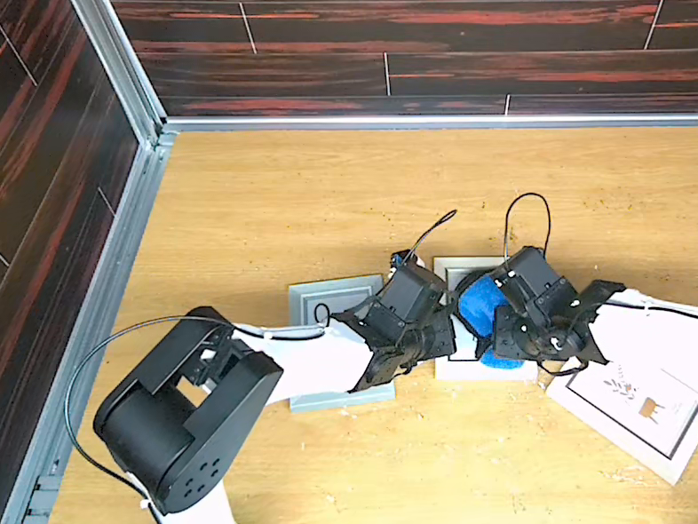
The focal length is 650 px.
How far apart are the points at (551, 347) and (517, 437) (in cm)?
25.9
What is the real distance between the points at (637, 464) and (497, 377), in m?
0.21
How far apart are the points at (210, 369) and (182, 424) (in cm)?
5.9
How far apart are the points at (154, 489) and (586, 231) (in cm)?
78.4
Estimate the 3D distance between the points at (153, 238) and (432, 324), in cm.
52.7
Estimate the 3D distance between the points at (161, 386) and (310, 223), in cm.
60.3
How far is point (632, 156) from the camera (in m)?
1.18
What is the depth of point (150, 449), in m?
0.47
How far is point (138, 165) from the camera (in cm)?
123.3
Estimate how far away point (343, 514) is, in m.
0.81
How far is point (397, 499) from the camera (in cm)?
82.0
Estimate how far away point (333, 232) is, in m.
1.08
